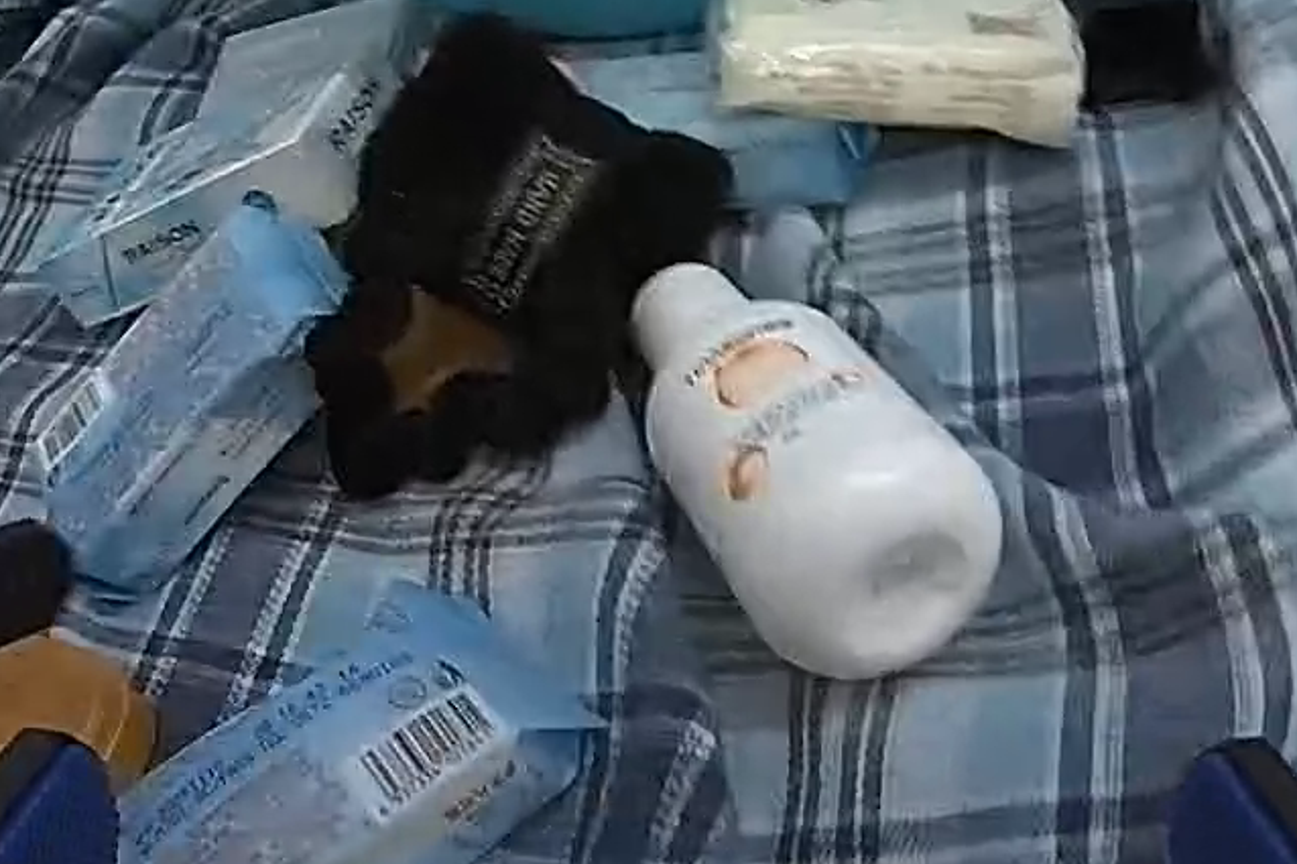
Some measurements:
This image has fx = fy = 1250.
Which border of the frame, left or right, lies furthest from the white TINACON bottle at (848, 521)?
left
Would panning the wrist camera slightly right bring the white TINACON bottle at (848, 521) nearer the image centre?
yes
